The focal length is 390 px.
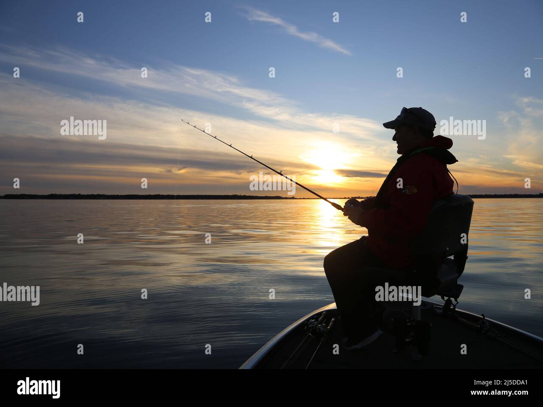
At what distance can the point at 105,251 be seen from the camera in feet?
53.2

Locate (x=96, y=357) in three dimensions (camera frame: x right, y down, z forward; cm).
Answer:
(-252, 223, 567)

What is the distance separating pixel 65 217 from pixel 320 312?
4165 cm

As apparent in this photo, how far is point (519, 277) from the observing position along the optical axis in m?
11.3

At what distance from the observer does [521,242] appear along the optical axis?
1917 centimetres

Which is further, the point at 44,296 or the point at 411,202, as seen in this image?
the point at 44,296

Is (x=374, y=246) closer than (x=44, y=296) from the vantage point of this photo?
Yes

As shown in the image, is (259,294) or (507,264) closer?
(259,294)

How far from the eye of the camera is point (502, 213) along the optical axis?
5085 cm

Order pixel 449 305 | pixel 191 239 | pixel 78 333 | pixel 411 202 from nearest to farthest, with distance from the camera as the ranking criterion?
pixel 411 202 < pixel 449 305 < pixel 78 333 < pixel 191 239

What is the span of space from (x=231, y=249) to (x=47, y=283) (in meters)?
7.94

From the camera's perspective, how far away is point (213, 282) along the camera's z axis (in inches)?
418

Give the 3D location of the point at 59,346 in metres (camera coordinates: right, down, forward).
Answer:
(-3.29, 2.22, 6.10)

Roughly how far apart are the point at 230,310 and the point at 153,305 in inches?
65.7

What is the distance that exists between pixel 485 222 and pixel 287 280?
28.6 meters

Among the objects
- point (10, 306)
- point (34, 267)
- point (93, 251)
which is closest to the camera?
point (10, 306)

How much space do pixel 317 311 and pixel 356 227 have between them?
2695 cm

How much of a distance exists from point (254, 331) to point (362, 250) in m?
3.75

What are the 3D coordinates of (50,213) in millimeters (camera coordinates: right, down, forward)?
(-29606, 1289, 52803)

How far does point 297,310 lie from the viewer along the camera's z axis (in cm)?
824

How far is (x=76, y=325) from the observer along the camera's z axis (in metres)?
7.05

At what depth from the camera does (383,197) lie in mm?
3649

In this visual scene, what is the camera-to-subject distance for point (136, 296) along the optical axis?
9.12 m
